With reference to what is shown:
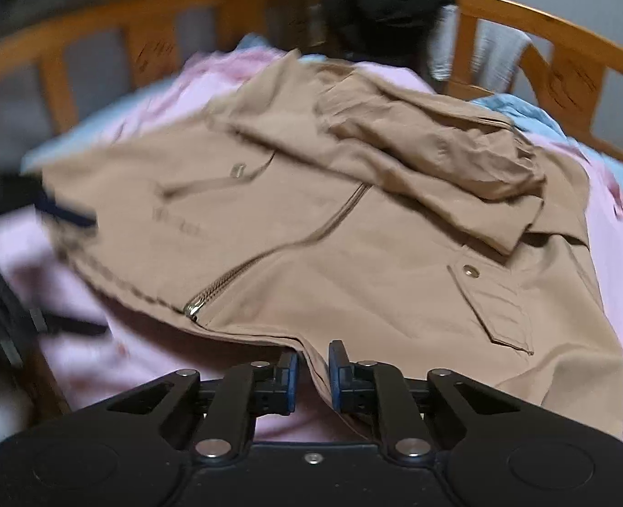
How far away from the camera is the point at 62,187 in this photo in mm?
291

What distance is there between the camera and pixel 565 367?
14.7 cm

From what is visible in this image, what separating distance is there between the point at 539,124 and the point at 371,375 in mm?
616

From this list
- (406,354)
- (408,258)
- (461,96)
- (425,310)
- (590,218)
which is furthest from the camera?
(461,96)

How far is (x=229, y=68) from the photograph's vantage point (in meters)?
0.57

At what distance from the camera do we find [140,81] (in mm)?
562

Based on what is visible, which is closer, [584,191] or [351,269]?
[351,269]

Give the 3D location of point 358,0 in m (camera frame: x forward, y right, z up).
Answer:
(0.766, 0.133, 0.715)

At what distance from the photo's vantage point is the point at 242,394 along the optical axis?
75mm

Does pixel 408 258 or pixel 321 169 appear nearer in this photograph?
pixel 408 258

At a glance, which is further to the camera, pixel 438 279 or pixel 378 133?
pixel 378 133

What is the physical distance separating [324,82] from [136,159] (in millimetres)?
332

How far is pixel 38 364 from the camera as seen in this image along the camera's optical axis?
17.9 cm

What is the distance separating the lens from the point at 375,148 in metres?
0.35

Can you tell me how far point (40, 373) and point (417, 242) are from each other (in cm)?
31.3

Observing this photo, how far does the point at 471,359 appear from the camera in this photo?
171 millimetres

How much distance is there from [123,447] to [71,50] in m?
0.66

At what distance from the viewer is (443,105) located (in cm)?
40.6

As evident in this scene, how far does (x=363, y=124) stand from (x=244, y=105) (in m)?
0.17

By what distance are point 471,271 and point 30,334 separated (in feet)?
0.98

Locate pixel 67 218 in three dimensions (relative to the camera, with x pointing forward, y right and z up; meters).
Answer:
(0.198, -0.174, 0.026)

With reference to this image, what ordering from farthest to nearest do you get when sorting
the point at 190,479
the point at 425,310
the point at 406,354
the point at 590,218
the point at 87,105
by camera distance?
the point at 87,105 > the point at 590,218 > the point at 425,310 > the point at 406,354 > the point at 190,479

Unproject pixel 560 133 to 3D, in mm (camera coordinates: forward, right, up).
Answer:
(461, 442, 218)
